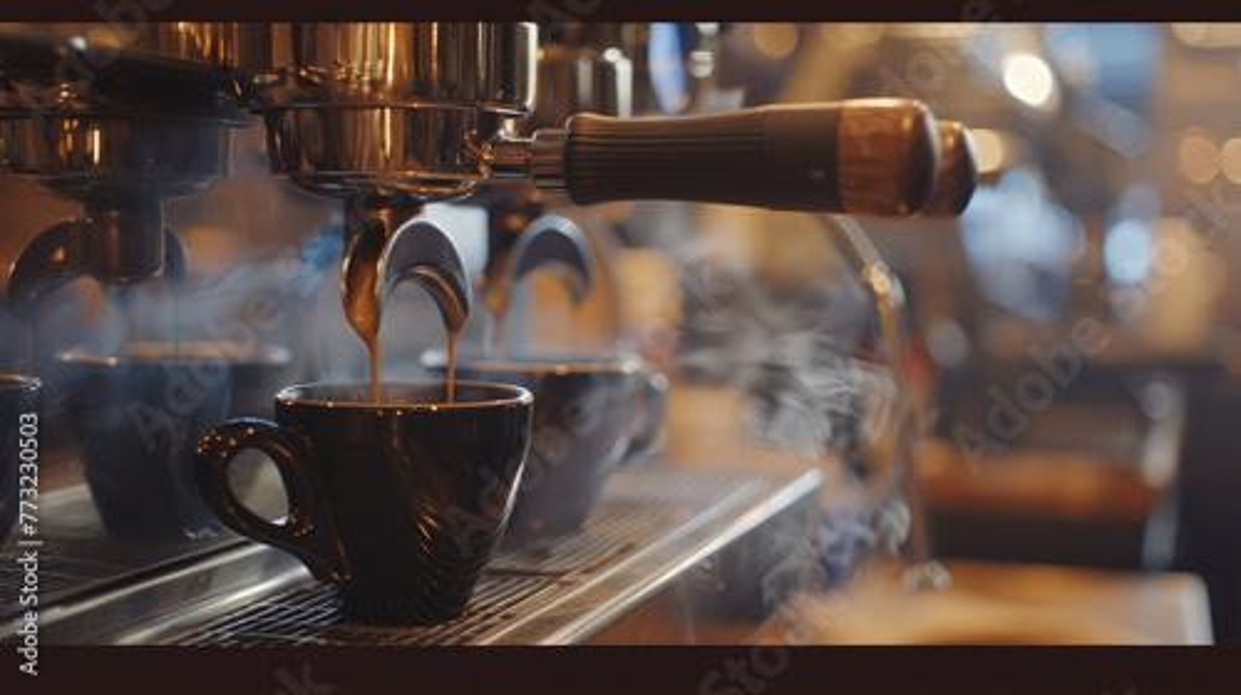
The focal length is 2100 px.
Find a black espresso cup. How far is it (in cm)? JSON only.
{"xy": [383, 490], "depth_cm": 53.6}
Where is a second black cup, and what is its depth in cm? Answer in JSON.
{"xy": [572, 428], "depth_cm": 66.6}
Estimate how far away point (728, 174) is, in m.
0.511
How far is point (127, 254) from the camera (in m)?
0.575
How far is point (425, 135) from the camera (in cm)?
53.7
